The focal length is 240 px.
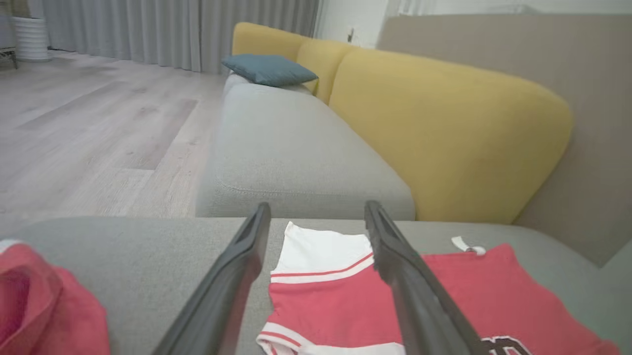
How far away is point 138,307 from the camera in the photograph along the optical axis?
0.742 feet

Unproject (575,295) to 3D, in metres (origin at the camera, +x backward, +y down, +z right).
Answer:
(-0.378, 0.180, 0.434)

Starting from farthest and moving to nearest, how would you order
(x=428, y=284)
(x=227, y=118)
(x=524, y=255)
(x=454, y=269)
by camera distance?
1. (x=227, y=118)
2. (x=524, y=255)
3. (x=454, y=269)
4. (x=428, y=284)

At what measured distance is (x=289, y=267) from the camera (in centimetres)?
30.1

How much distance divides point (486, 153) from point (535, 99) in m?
0.157

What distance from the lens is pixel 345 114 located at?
1258 mm

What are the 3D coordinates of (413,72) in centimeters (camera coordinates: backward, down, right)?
(-81.7, -39.9, 33.3)

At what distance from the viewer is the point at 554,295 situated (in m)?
0.343

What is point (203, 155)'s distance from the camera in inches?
49.68

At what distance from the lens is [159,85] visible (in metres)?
2.206

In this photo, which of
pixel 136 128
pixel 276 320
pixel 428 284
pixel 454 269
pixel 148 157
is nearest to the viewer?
pixel 428 284

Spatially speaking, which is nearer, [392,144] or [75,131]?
[392,144]

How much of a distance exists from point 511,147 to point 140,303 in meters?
0.733

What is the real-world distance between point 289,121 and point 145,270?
0.694 metres

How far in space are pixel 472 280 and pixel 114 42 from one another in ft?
12.995

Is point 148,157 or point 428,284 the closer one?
point 428,284

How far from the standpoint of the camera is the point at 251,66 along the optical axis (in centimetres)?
143.4

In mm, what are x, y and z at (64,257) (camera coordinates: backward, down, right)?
(-259, 78, -285)

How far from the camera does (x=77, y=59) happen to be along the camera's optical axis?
2.368 m

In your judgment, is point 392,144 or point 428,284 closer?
point 428,284

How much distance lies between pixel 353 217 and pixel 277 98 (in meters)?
0.772

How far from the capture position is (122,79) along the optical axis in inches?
82.29

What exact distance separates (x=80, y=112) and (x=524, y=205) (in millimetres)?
2187
